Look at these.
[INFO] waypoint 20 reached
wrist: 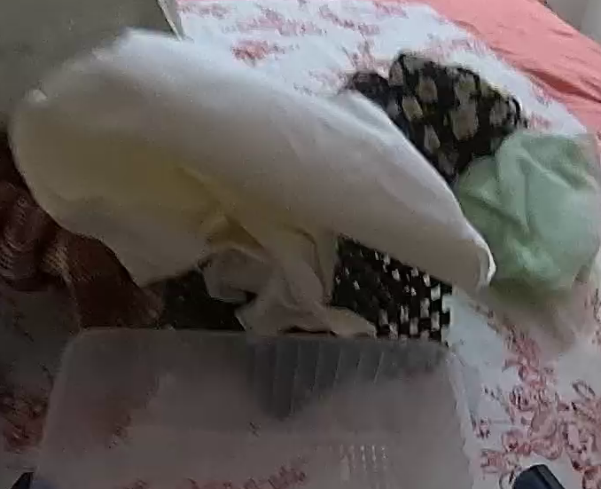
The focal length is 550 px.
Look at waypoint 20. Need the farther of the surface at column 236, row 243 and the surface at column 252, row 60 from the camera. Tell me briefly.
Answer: The surface at column 252, row 60 is the farther one.
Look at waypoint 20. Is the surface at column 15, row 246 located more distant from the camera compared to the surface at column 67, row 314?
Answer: no
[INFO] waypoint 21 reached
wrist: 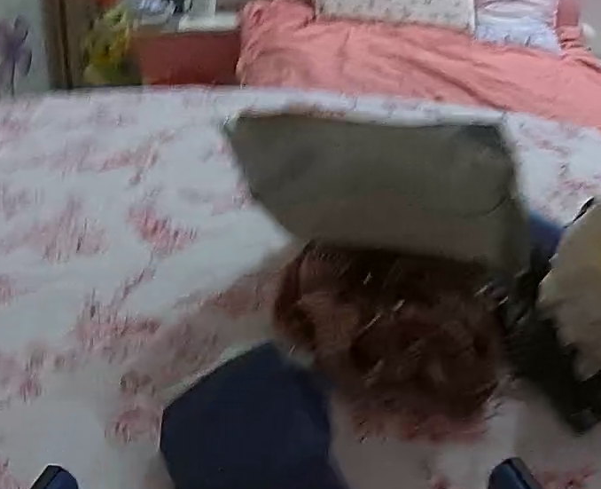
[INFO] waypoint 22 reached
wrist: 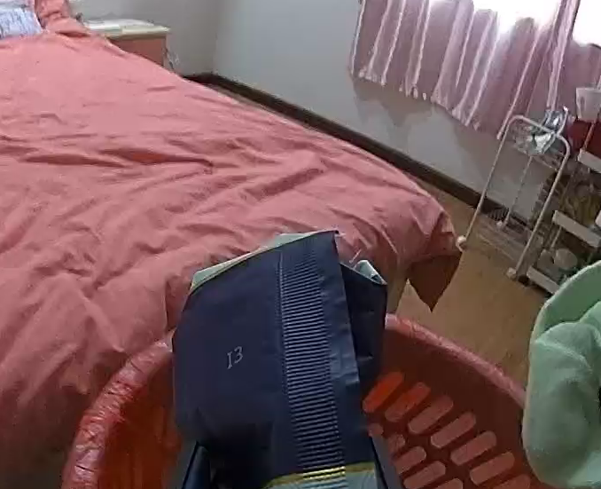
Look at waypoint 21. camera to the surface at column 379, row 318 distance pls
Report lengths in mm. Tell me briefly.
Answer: It's roughly 189 millimeters from the lens.
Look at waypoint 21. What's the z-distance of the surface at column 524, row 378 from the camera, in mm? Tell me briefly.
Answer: Its depth is about 210 millimeters.
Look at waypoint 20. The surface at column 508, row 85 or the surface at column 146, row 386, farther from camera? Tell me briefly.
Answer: Probably the surface at column 508, row 85.
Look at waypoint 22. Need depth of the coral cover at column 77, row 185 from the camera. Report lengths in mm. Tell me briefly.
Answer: 938 millimeters from the camera.
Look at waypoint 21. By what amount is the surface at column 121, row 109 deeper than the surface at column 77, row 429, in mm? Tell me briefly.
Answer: It's 257 millimeters farther away.
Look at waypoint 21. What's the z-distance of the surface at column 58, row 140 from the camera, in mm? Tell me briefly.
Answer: Maybe 381 millimeters.
